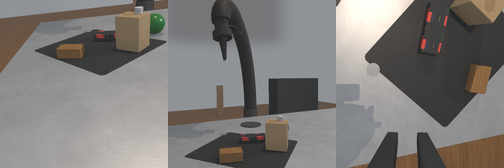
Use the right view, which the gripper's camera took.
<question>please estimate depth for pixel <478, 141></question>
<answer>Around 51.8 inches.</answer>
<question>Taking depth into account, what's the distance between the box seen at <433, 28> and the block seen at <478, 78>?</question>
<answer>Around 5.9 inches.</answer>
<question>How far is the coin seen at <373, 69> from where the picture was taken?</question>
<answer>Around 14.9 inches.</answer>
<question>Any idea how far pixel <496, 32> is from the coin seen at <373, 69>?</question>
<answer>Around 11.4 inches.</answer>
